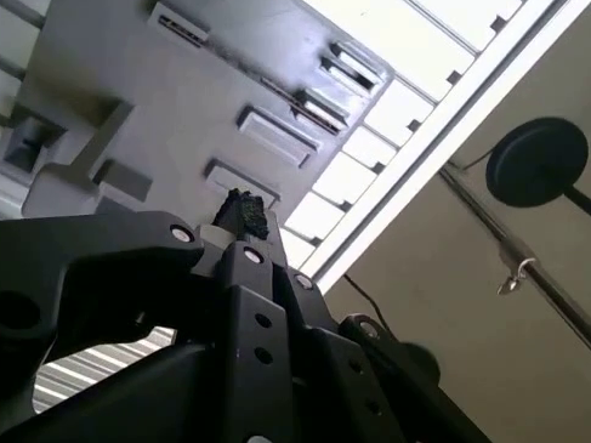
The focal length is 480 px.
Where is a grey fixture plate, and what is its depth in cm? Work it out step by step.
Location: (103, 54)
Opposite edges: (52, 6), (328, 162)
Span in pixels = sqrt((328 - 52)**2 + (162 - 6)**2) = 317 px
Real span ~ 21.4 cm
Depth = focal length * real span / span in pixels = 480 * 21.4 / 317 = 32.4 cm
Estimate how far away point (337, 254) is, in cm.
41.1
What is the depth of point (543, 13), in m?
0.312
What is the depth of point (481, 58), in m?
0.323
